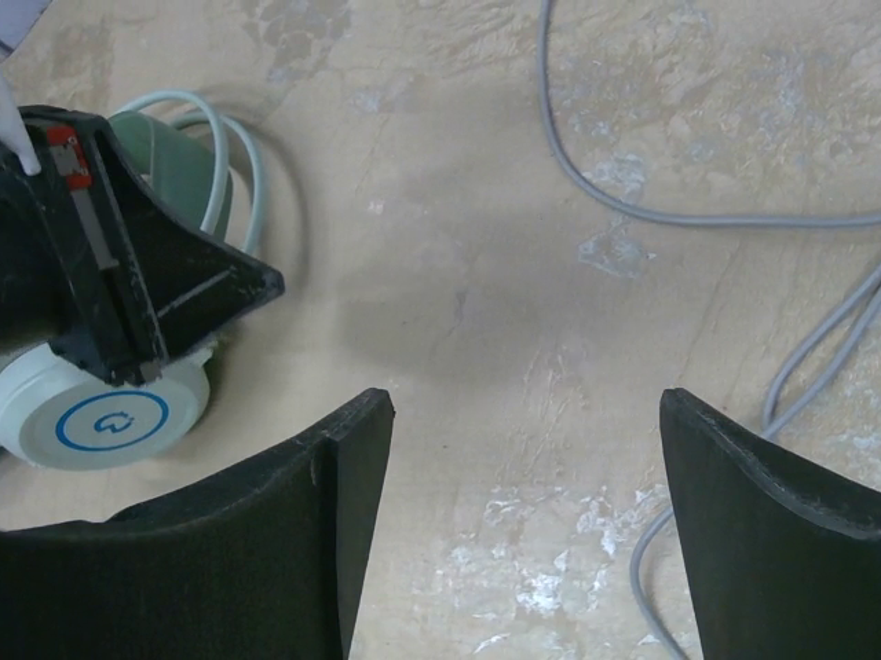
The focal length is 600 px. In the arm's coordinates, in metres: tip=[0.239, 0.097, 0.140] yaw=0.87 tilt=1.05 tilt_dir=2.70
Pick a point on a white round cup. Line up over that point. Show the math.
White round cup: pixel (108, 420)
Going straight down, the gripper lands at: (647, 400)
Gap right in the image ≈ -0.278 m
Gap up in the image ≈ -0.011 m
Image right, in the arm's axes = (cos(yaw), sin(yaw)) = (cos(0.87), sin(0.87)) = (0.645, 0.764)
Image up, in the arm's axes = (-sin(yaw), cos(yaw)) = (-0.764, 0.645)
Move = gap right · image right + gap up · image up = -0.278 · (0.645, 0.764) + (-0.011) · (-0.764, 0.645) = (-0.171, -0.219) m
New position = tip + move = (0.239, 0.097) + (-0.171, -0.219) = (0.068, -0.122) m
Length of the move = √((-0.171)² + (-0.219)²) = 0.278 m
Lined up to begin with (within 0.02 m)? 0.278 ≥ 0.02, so no
